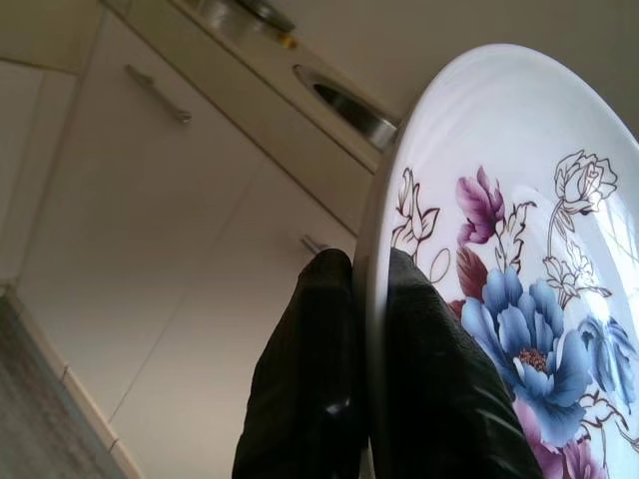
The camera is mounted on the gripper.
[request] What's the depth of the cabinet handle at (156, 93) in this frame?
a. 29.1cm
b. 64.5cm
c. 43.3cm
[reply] b. 64.5cm
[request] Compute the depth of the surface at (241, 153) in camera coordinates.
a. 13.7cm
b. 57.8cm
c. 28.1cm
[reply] b. 57.8cm
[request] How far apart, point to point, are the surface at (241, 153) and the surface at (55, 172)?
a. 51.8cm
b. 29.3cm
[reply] a. 51.8cm
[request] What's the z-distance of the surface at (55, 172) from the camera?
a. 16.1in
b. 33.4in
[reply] b. 33.4in
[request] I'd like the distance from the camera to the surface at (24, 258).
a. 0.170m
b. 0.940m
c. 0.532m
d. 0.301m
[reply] b. 0.940m
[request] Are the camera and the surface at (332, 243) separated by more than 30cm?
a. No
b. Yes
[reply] b. Yes
